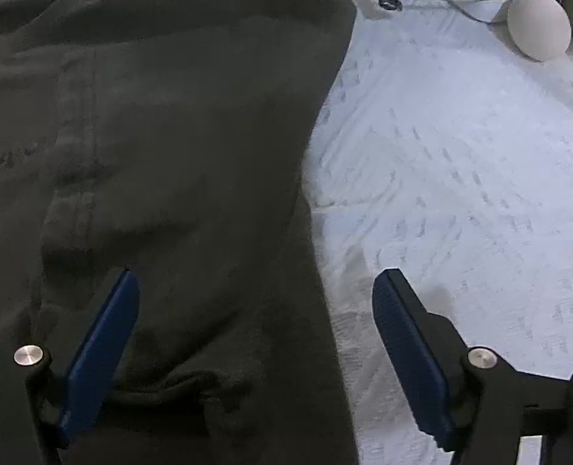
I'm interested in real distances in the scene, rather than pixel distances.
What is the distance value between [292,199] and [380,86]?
0.090 metres

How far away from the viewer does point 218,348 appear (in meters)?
0.118

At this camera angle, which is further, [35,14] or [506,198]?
[35,14]

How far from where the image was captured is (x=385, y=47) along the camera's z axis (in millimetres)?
212

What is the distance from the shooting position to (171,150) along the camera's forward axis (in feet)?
0.522

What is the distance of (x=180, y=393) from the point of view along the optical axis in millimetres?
110

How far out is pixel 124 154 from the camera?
15.8cm

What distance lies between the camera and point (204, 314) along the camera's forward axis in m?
0.124

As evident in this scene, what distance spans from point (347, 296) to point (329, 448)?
53mm

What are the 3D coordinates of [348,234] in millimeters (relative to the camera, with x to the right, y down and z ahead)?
(23, 1, 150)

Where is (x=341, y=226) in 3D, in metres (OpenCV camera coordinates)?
(0.021, -0.002, 0.151)

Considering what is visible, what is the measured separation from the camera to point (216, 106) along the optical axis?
0.172 m

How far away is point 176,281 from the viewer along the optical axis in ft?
0.425

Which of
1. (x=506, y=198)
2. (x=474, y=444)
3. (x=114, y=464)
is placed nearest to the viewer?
(x=474, y=444)

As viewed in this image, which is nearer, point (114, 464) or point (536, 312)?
point (114, 464)

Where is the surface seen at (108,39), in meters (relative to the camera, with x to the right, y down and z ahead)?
(-0.105, -0.112, 0.204)

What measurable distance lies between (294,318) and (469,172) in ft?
0.339

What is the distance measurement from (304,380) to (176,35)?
0.628 feet

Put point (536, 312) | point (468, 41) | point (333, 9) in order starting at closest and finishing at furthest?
point (536, 312) → point (333, 9) → point (468, 41)

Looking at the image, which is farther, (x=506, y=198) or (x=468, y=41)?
(x=468, y=41)

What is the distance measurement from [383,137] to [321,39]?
0.061 metres

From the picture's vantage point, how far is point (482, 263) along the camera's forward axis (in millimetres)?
143

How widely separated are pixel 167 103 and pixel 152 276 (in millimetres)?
87
